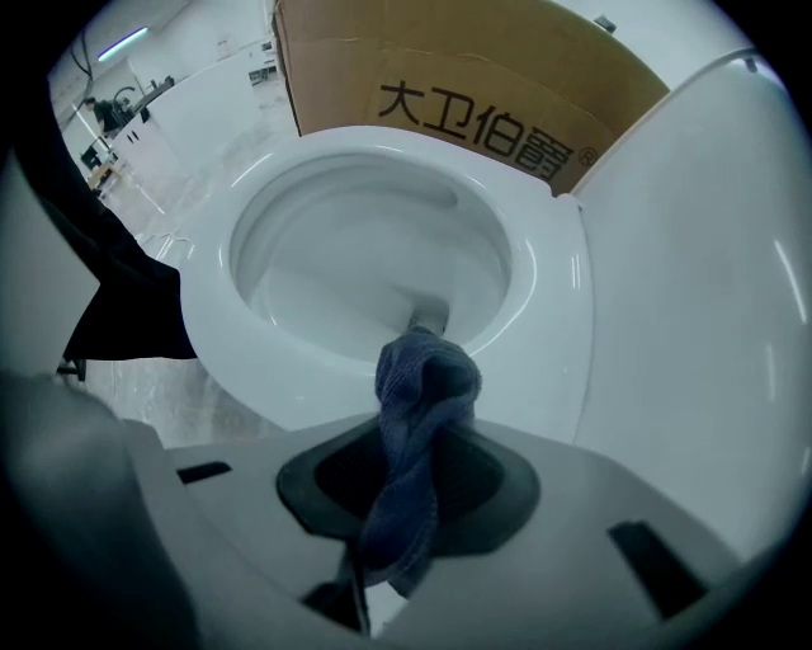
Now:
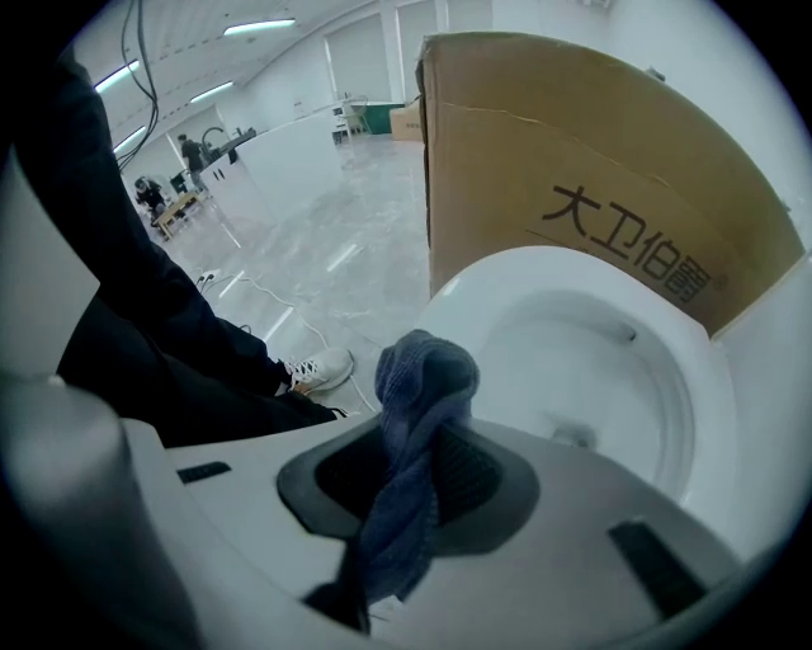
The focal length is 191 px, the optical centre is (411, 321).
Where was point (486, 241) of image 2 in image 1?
hidden
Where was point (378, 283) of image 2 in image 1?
hidden
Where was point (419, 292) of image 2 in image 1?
hidden
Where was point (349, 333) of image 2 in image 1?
hidden
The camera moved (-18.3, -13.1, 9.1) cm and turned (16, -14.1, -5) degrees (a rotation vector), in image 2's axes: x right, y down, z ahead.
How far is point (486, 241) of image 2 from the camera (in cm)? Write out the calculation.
Match in image 1: hidden, so can't triangulate
Depth by eye ~ 37.7 cm
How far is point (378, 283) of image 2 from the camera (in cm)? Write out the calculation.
Match in image 1: hidden, so can't triangulate
Depth by eye ~ 72.8 cm
